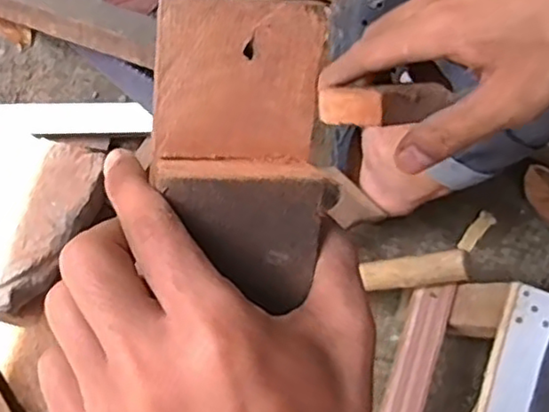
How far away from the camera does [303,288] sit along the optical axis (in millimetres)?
245

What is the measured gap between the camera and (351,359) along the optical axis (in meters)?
0.227

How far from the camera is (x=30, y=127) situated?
0.717m

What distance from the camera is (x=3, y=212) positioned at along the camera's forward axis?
73.3 centimetres

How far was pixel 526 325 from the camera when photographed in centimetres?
58.5

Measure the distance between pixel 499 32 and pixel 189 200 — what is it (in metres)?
0.164

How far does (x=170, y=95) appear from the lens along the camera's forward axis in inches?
9.12

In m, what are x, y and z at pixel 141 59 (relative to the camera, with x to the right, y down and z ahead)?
(-0.158, -0.174, 0.742)

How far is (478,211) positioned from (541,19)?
576mm

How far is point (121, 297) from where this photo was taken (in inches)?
7.87

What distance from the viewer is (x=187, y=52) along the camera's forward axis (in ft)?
0.747

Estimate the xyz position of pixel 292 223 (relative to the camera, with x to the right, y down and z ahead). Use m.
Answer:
(0.005, 0.006, 0.238)

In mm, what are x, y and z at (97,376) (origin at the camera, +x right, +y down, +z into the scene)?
(-56, 53, 203)

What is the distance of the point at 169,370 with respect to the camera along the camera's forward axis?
0.635ft
